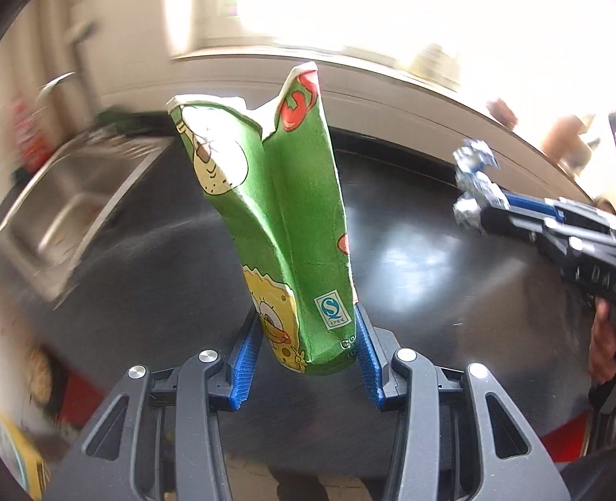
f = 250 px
The camera sees the spot at pixel (472, 138) at a depth of 0.372 m.
distance from the spot at pixel (205, 291) to the spot at pixel (472, 138) is roughly 0.531 m
The camera sees the spot at pixel (361, 221) at a depth of 0.353 m.
The distance between the lens and the spot at pixel (180, 88) is 0.384 m.
From the lens, the spot at pixel (205, 291) is about 0.254 m away.
